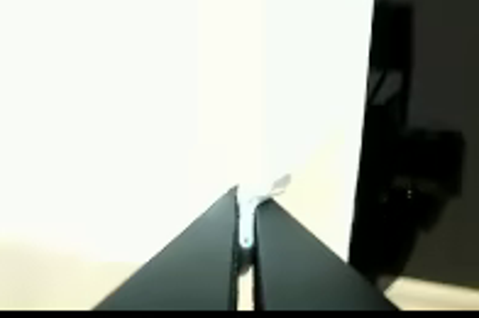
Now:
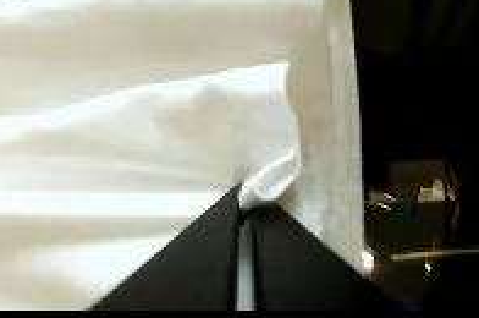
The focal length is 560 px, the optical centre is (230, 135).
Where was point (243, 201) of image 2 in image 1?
moved
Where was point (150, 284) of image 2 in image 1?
on the gripper
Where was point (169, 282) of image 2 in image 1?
on the gripper
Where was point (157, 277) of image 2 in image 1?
on the gripper
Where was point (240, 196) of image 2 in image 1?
moved
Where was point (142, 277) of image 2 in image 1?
on the gripper
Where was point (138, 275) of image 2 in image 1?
on the gripper
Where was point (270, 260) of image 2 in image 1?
on the gripper
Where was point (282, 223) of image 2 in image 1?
on the gripper
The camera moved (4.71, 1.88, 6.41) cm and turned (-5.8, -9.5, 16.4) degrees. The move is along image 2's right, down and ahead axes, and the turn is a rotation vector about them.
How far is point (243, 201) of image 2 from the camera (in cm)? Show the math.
Match in image 1: it moved, so can't triangulate
Estimated depth ≈ 15.1 cm
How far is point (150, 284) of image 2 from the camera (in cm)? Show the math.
Match in image 1: it moves with the camera, so can't triangulate
Estimated depth ≈ 10.6 cm
